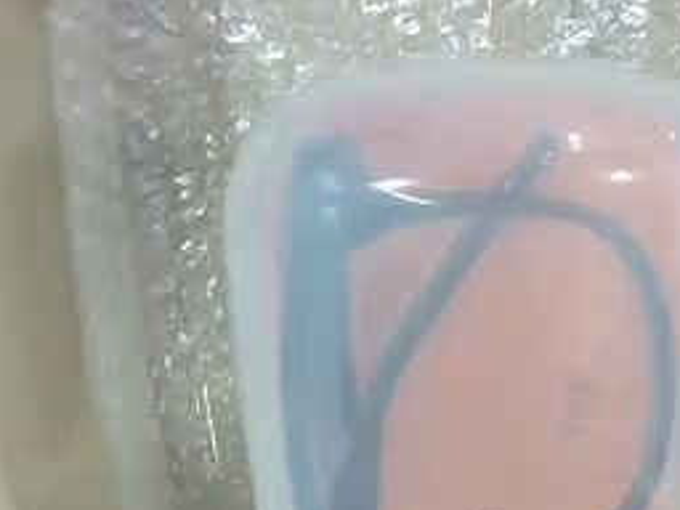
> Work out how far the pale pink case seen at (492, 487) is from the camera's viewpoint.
10.5 centimeters.
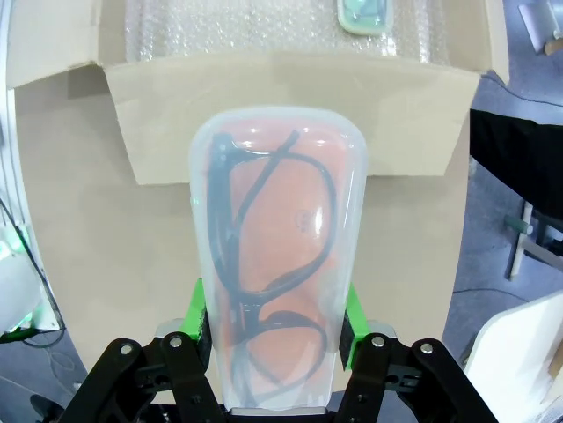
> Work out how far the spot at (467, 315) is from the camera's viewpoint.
154.7 centimeters.
